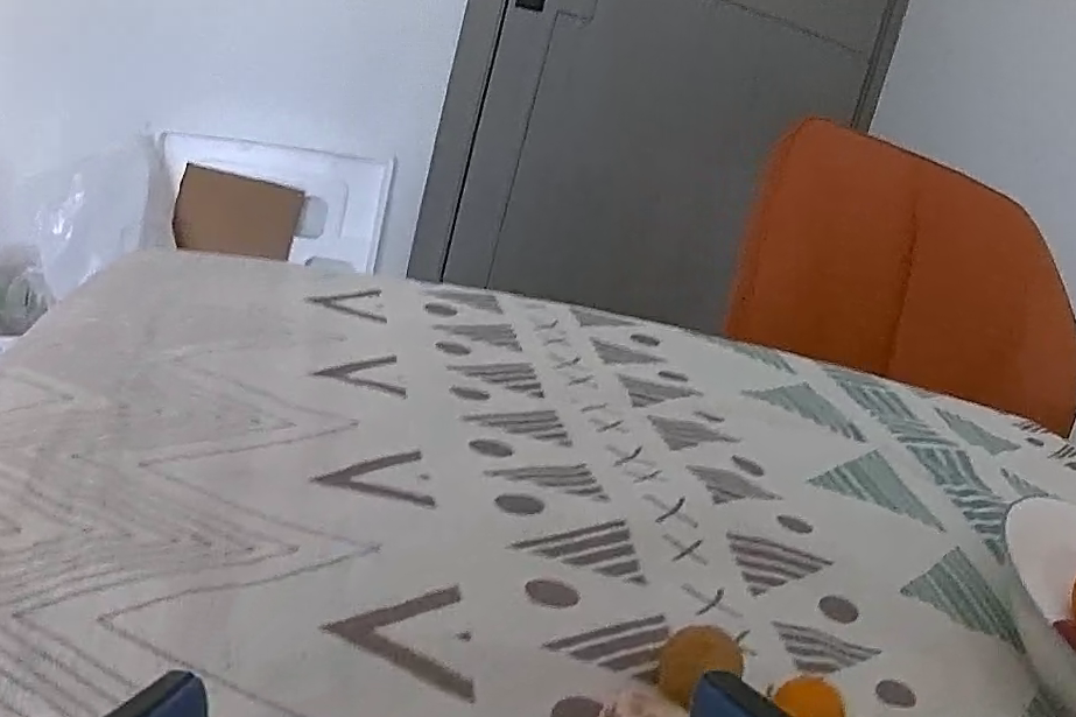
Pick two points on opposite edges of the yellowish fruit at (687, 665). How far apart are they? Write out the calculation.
Actual span ≈ 2.7 cm
Endpoints: (658, 684), (731, 637)
Span in pixels = √((731 - 658)² + (684 - 637)²) = 87 px
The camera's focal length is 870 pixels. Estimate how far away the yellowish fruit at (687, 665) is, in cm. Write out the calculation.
Depth = focal length × actual span / span in pixels = 870 × 2.7 / 87 = 27.0 cm
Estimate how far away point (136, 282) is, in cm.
43.3
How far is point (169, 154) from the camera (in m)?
1.539
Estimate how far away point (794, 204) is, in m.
0.724
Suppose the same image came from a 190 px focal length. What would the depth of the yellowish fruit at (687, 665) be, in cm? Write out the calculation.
Depth = focal length × actual span / span in pixels = 190 × 2.7 / 87 = 5.9 cm
